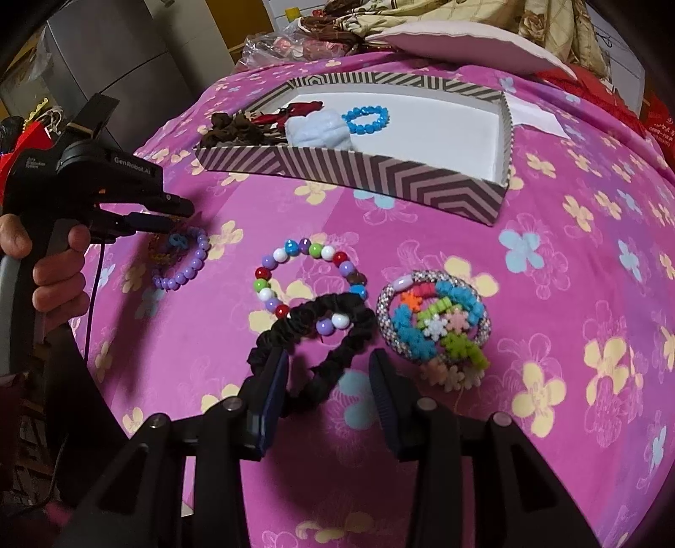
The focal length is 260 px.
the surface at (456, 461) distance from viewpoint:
4.9 cm.
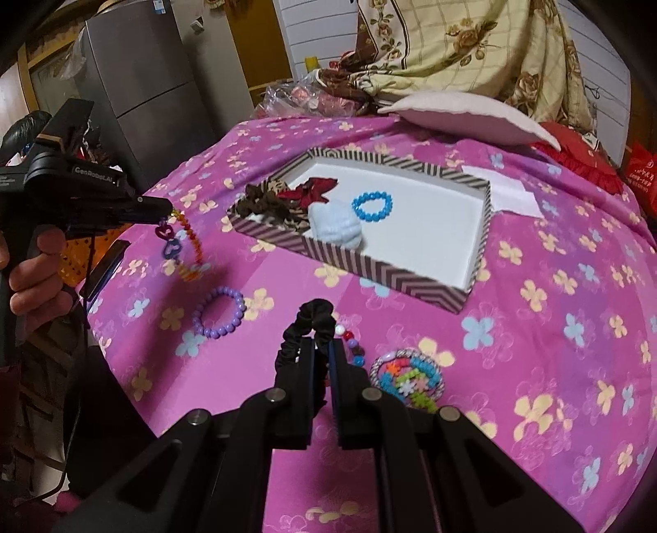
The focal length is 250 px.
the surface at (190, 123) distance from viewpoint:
113.5 cm.
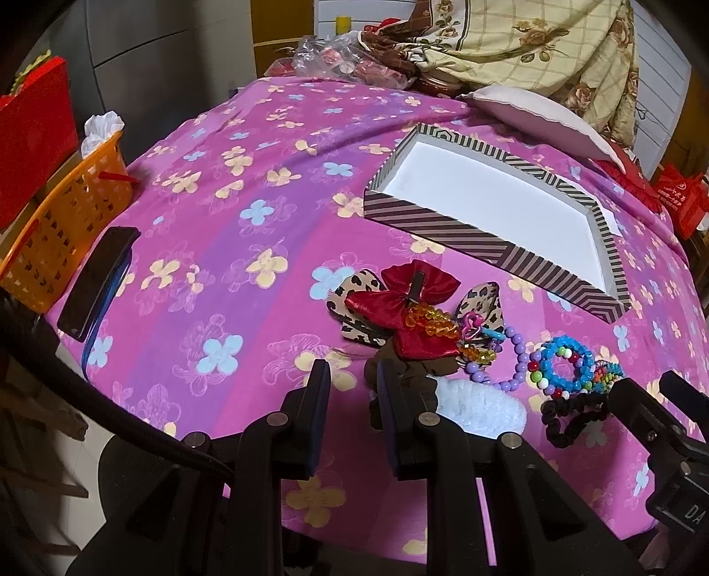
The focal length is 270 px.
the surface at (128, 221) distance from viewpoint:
27.0 cm.
